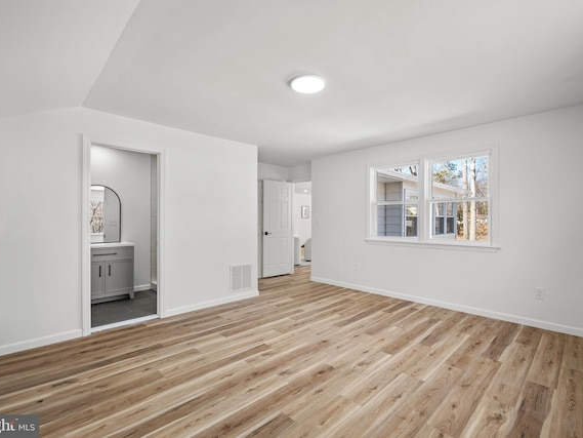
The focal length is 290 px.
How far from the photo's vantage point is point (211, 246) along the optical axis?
4375 millimetres

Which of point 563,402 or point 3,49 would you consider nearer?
point 3,49

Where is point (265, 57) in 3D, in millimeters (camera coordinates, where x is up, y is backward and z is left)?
(1243, -2257, 197)

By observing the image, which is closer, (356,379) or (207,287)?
(356,379)

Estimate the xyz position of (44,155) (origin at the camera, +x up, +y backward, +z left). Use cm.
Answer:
(65, -302, 252)

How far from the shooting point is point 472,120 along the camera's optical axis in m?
3.66

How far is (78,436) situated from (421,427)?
206 centimetres

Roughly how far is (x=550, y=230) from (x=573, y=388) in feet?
6.01

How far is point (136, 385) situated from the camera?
2.27 meters

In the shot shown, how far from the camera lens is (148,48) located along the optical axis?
212cm

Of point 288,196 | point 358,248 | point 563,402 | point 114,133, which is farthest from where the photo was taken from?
point 288,196

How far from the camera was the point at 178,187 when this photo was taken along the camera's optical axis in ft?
13.2

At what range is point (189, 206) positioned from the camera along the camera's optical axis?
4129mm

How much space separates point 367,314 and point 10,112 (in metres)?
4.41

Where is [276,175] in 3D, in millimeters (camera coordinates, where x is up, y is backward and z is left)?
(988, -6706, 352)

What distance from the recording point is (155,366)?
2558 millimetres

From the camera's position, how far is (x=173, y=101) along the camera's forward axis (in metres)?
3.06

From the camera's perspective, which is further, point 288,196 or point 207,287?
point 288,196

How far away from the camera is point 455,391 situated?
217cm

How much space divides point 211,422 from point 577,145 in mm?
4428

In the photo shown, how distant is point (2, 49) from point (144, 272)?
441cm

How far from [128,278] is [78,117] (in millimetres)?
2658

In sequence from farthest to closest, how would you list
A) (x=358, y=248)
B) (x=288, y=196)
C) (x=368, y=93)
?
(x=288, y=196) → (x=358, y=248) → (x=368, y=93)
